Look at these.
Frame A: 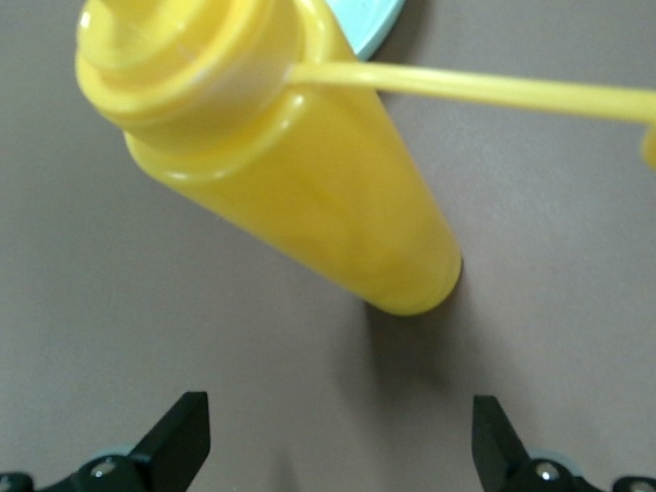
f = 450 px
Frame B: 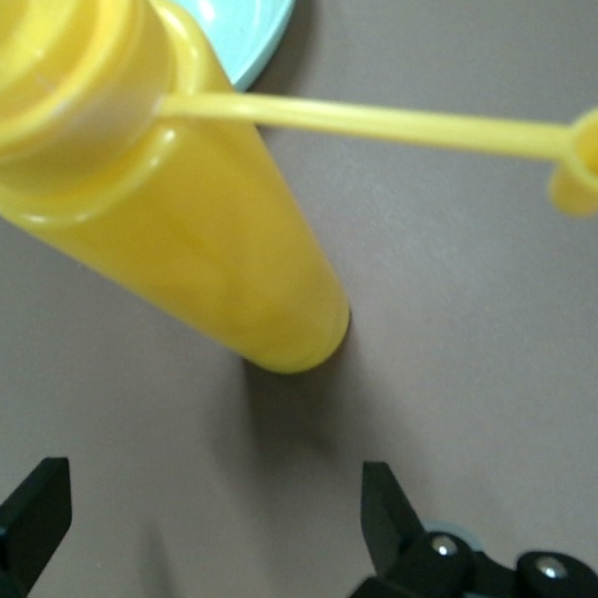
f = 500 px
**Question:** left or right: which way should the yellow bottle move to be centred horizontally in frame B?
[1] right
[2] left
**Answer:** 1

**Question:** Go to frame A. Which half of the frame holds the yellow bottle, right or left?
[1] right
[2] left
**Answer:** 2

